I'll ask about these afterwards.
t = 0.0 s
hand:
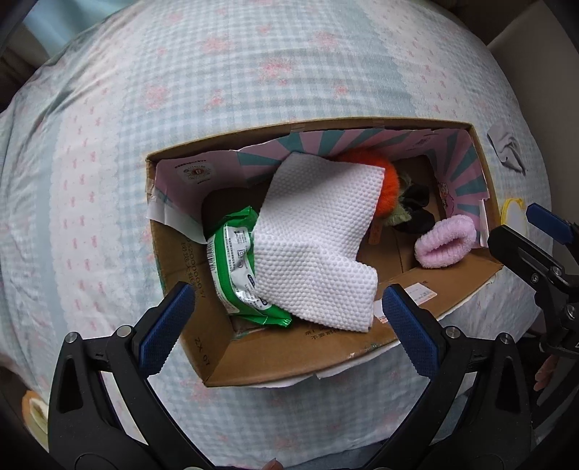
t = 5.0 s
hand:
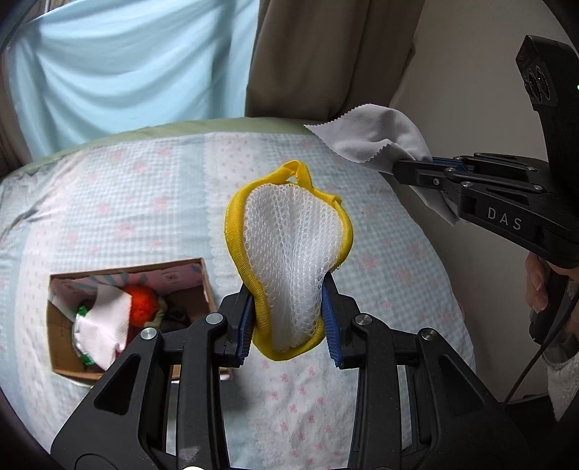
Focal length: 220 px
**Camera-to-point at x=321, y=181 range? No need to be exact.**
59 centimetres

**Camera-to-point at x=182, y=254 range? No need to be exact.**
39 centimetres

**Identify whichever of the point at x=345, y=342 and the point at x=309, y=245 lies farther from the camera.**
the point at x=309, y=245

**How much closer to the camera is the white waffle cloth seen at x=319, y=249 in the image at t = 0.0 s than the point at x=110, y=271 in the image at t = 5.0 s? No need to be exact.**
9 centimetres

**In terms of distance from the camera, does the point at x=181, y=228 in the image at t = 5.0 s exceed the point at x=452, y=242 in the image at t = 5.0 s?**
no

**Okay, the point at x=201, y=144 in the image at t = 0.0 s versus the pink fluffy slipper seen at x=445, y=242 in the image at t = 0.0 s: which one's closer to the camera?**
the point at x=201, y=144 in the image at t = 0.0 s

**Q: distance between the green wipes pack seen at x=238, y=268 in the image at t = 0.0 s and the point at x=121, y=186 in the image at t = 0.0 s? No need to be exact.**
18 centimetres

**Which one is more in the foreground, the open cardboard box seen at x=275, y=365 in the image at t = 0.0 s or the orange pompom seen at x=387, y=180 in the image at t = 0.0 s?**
the open cardboard box

